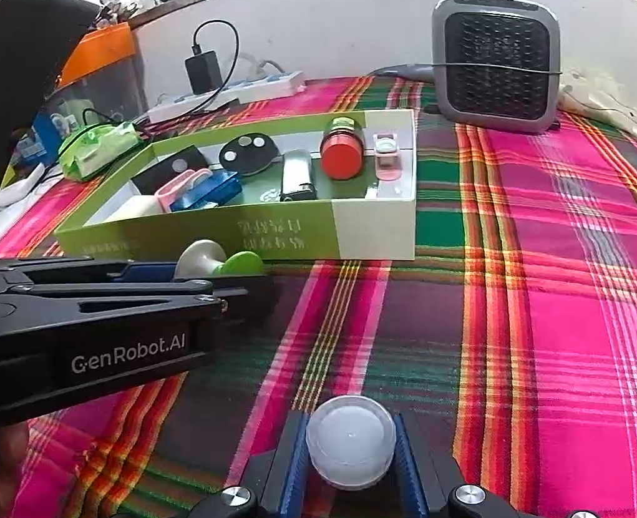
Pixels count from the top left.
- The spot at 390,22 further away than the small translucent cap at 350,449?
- yep
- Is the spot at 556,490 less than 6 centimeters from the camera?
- nope
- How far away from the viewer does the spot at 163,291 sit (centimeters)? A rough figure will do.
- 11 centimeters
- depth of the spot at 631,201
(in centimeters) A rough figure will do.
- 21 centimeters
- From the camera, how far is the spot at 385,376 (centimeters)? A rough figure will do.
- 14 centimeters
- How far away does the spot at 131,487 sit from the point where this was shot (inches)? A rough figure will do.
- 4 inches
